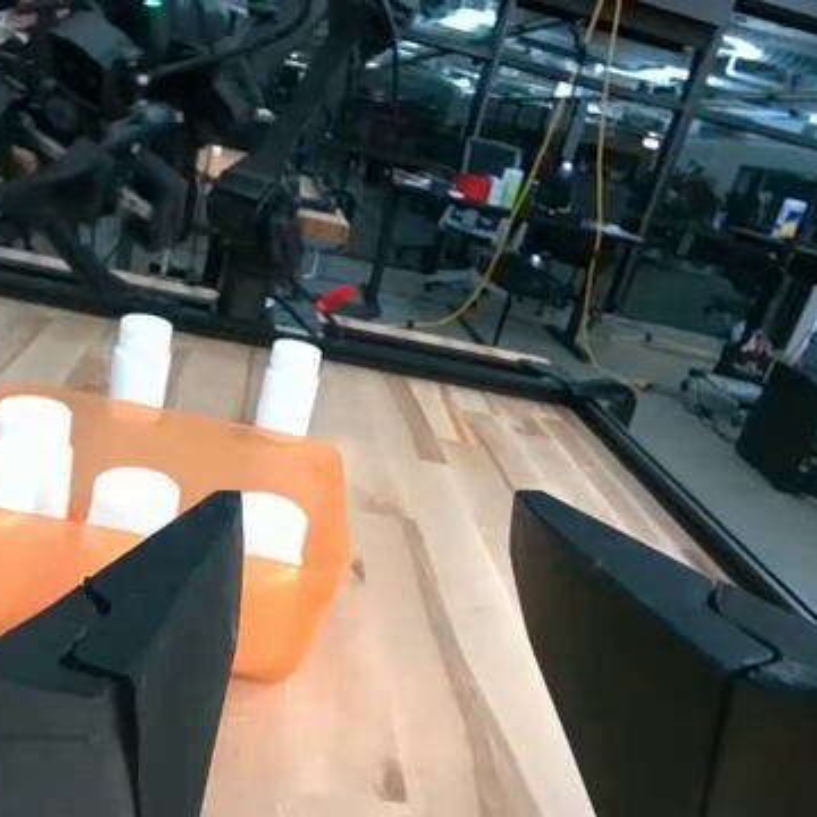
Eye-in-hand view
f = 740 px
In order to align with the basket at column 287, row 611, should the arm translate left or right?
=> left
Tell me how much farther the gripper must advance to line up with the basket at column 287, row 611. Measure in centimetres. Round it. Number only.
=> 16
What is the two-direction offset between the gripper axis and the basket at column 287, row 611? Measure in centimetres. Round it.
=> left by 3 / down by 13
